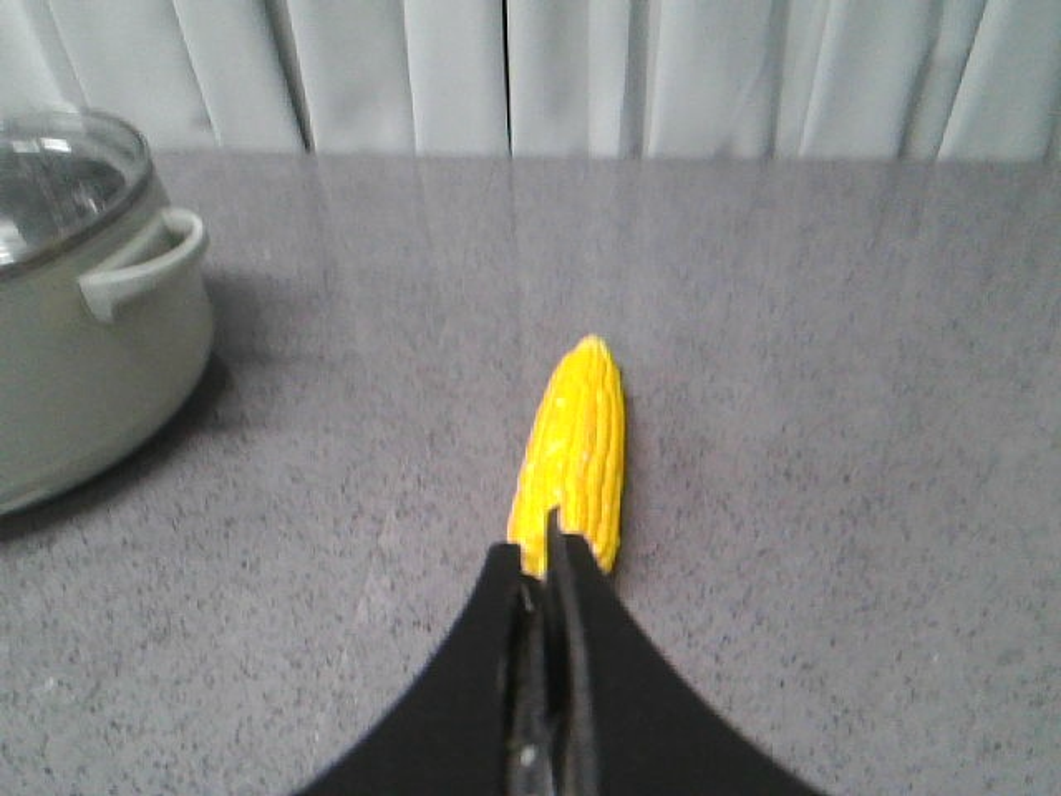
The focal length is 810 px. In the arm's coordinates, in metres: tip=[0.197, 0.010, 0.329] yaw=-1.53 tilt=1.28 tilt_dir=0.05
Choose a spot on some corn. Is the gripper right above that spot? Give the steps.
Corn: at (576, 448)
Going straight down, the gripper lands: below the image
Offset right in the image ~ 0.011 m
Offset up in the image ~ 0.216 m
Image right, in the arm's axes = (cos(yaw), sin(yaw)) = (cos(-1.53), sin(-1.53)) = (0.041, -0.999)
Image up, in the arm's axes = (-sin(yaw), cos(yaw)) = (0.999, 0.041)
Move = offset right * image right + offset up * image up = 0.011 * (0.041, -0.999) + 0.216 * (0.999, 0.041) = (0.216, -0.002) m
Goal = tip + move = (0.197, 0.010) + (0.216, -0.002) = (0.413, 0.008) m
Distance to move = sqrt(0.216**2 + (-0.002)**2) = 0.216 m
Lined up (within 0.02 m)? 0.216 >= 0.02, so no
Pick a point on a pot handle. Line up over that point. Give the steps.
Pot handle: at (141, 266)
Going straight down, the gripper lands: below the image
Offset right in the image ~ -0.186 m
Offset up in the image ~ 0.263 m
Image right, in the arm's axes = (cos(yaw), sin(yaw)) = (cos(-1.53), sin(-1.53)) = (0.041, -0.999)
Image up, in the arm's axes = (-sin(yaw), cos(yaw)) = (0.999, 0.041)
Move = offset right * image right + offset up * image up = -0.186 * (0.041, -0.999) + 0.263 * (0.999, 0.041) = (0.255, 0.197) m
Goal = tip + move = (0.197, 0.010) + (0.255, 0.197) = (0.452, 0.207) m
Distance to move = sqrt(0.255**2 + 0.197**2) = 0.322 m
Already lined up (within 0.02 m)? 0.322 >= 0.02, so no
